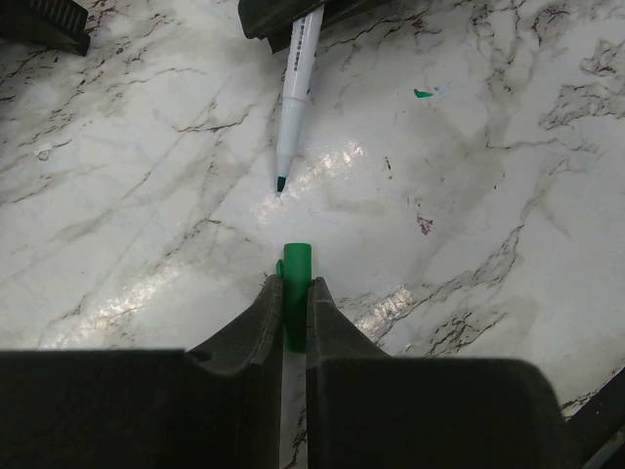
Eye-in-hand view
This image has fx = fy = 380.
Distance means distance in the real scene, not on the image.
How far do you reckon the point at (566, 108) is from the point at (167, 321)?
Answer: 0.210m
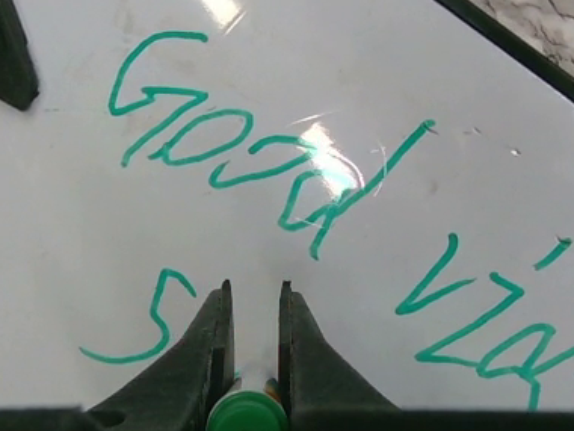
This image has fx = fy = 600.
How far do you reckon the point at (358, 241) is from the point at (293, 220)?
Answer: 0.022m
